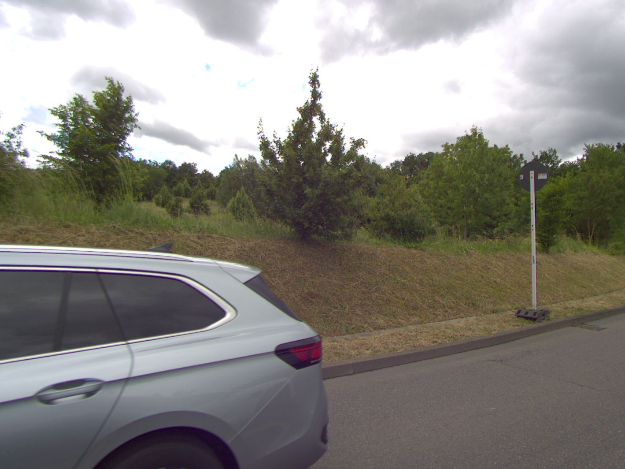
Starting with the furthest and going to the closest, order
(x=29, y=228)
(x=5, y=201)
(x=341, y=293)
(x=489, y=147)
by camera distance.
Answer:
(x=489, y=147) > (x=5, y=201) > (x=29, y=228) > (x=341, y=293)

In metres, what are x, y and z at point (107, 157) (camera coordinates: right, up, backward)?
(-4.70, 1.69, -9.97)

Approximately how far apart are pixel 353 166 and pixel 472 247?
594cm

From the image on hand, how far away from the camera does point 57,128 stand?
10239 mm

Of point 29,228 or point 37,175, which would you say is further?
point 37,175

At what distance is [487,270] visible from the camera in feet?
39.2

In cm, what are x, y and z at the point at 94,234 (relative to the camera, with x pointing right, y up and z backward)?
(-360, 1, -719)

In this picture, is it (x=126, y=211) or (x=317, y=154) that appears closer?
(x=126, y=211)

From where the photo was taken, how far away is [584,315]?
9552mm

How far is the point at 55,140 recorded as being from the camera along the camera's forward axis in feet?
31.8

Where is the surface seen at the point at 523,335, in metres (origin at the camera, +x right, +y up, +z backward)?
(3.73, -1.71, -7.61)

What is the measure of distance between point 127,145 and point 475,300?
9419 mm

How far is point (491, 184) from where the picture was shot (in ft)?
54.6

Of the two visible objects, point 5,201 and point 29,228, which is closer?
point 29,228

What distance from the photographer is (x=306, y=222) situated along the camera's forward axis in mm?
9406

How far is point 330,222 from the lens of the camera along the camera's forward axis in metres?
10.2

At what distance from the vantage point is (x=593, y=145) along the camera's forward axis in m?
31.8

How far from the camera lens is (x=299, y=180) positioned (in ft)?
31.0

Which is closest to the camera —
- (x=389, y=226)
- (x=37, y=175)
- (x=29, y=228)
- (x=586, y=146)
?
(x=29, y=228)

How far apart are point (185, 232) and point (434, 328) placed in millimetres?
4843

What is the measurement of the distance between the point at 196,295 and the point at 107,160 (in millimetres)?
8147

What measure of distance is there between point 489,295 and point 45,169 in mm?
10880

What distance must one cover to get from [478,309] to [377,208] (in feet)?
13.1
